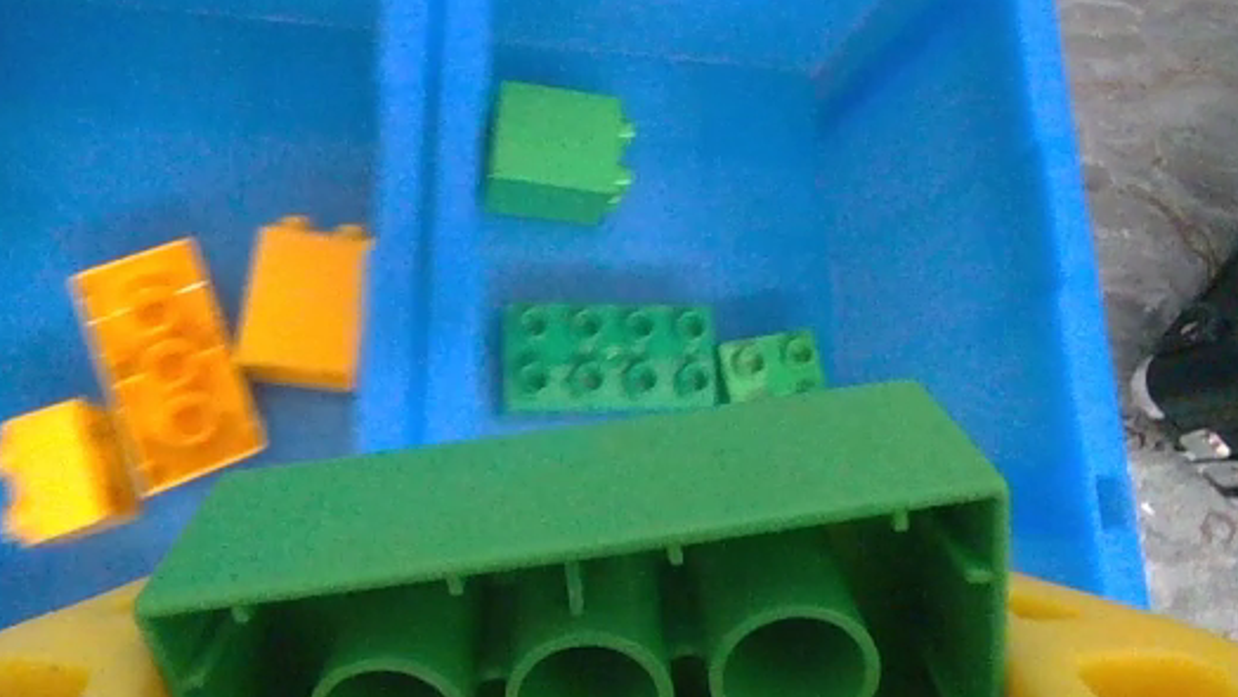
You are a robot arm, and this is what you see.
From the camera's view, the green lego near <556, 168> is on which side of the orange-yellow lego near <303, 294>: left or right?
1) left 2) right
2) right
Passing an item from the spot of the green lego near <556, 168> to the spot of the orange-yellow lego near <303, 294>, which image direction does it move: left or right?
1) right 2) left
2) left
If this picture were rotated 90 degrees counterclockwise, which of the orange-yellow lego near <303, 294> or the green lego near <556, 168> would be further left?
1) the orange-yellow lego 2) the green lego
2) the green lego
